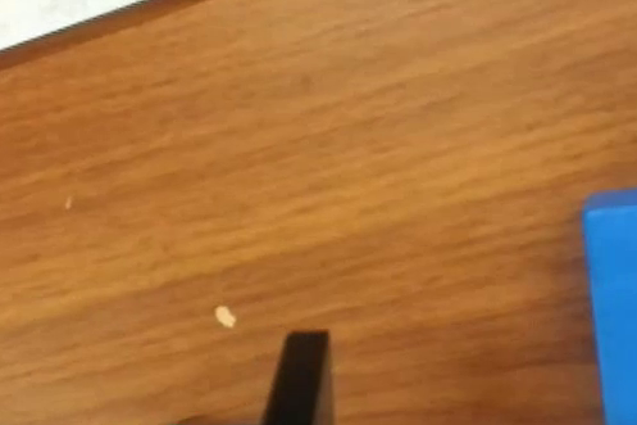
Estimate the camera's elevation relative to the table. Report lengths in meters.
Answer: It's 0.207 m up.
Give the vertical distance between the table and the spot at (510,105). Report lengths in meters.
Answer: It's 0.000 m up.
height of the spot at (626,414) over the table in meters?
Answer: Its height is 0.037 m.
